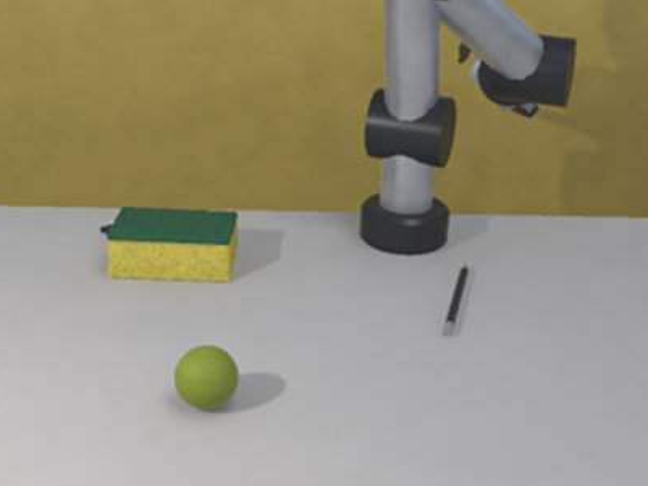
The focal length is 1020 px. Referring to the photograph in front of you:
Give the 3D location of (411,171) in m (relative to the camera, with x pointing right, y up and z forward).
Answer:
(0.077, 0.063, 0.904)

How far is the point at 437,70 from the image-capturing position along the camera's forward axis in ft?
2.848

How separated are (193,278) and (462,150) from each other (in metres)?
0.547

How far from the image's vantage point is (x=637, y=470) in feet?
2.029

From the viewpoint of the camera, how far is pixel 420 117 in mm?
880

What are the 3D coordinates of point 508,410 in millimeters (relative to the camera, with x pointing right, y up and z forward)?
(124, -113, 679)

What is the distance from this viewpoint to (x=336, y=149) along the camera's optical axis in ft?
4.217

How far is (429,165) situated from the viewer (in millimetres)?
906

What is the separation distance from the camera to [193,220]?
0.872m

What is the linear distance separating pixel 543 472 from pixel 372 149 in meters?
0.377

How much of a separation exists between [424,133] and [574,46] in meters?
0.169

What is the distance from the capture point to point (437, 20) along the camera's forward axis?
2.754 ft

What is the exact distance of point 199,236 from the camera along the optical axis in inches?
33.04

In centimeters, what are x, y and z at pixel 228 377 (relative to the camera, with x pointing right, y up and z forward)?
(-6.0, -8.5, 65.5)

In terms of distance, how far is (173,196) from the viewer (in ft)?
4.261

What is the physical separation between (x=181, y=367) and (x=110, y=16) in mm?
670
